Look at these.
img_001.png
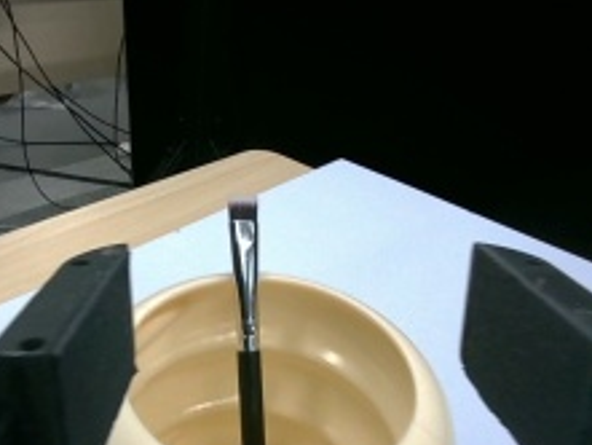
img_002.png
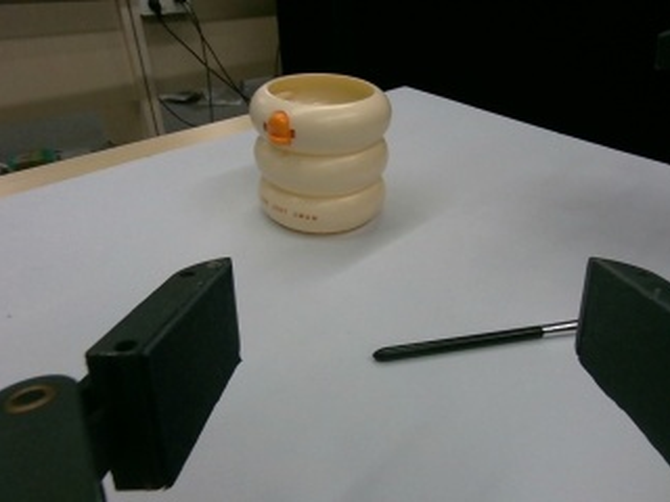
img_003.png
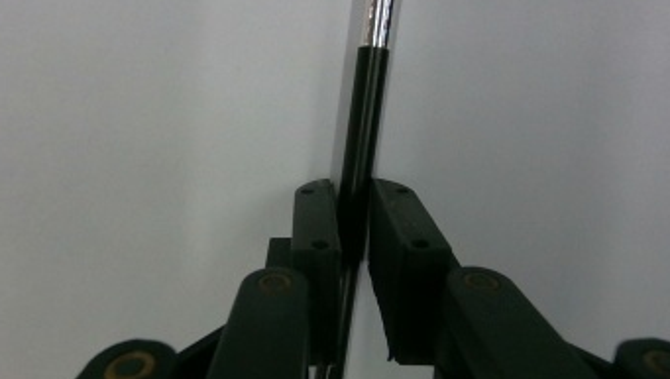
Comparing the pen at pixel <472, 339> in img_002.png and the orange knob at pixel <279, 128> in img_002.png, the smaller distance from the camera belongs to the pen.
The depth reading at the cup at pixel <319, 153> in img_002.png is 0.308 m.
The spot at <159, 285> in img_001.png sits 0.341 m from the camera.
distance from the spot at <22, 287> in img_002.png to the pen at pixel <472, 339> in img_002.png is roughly 0.276 m
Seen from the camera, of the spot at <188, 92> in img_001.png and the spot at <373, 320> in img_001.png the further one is the spot at <188, 92> in img_001.png.
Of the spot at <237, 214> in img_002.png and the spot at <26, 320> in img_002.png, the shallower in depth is the spot at <26, 320> in img_002.png.
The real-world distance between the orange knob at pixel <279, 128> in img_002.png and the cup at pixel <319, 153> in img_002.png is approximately 0.030 m.
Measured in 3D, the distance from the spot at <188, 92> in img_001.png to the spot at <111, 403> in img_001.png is 1.316 m.
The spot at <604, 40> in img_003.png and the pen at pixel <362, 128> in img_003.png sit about 0.064 m from each other.
